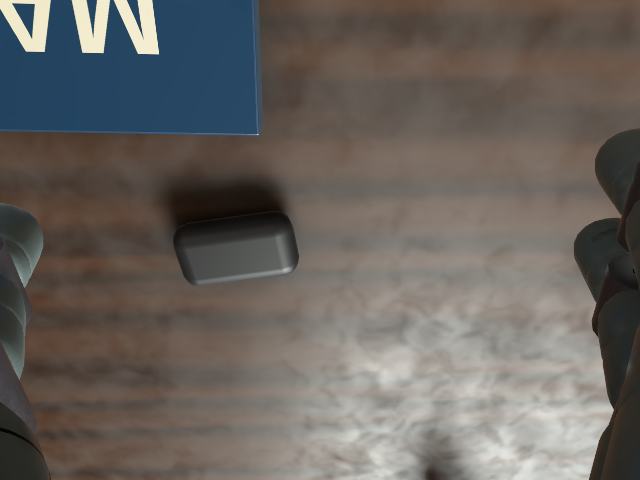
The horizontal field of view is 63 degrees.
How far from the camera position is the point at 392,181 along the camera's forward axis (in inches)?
15.74

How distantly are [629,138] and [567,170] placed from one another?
12.13 inches

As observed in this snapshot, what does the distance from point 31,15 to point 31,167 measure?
0.12 meters

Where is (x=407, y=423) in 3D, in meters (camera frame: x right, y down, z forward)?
(0.090, 0.189, 0.539)

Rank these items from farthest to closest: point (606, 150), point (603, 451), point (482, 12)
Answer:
1. point (482, 12)
2. point (606, 150)
3. point (603, 451)

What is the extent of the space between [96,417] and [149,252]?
0.21 m

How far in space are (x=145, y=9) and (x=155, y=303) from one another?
0.804 feet

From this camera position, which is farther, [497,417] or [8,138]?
[497,417]

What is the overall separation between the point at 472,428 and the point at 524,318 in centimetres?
14.8

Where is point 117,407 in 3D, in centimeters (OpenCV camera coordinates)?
(-20.2, 16.7, 52.4)

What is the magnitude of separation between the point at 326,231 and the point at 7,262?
323 millimetres

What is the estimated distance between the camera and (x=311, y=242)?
427mm

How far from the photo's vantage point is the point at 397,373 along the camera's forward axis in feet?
1.65

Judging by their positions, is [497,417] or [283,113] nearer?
[283,113]

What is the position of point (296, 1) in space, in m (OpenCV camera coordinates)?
(-0.015, -0.152, 0.335)

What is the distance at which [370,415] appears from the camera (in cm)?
53.3

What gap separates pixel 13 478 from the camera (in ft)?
0.20

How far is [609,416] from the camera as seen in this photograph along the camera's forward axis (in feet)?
1.76

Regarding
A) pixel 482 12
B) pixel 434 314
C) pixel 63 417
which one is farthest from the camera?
pixel 63 417

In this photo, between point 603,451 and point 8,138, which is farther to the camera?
point 8,138

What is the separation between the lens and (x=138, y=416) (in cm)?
53.1

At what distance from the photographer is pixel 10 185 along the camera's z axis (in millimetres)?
399

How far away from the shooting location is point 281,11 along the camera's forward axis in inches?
13.29
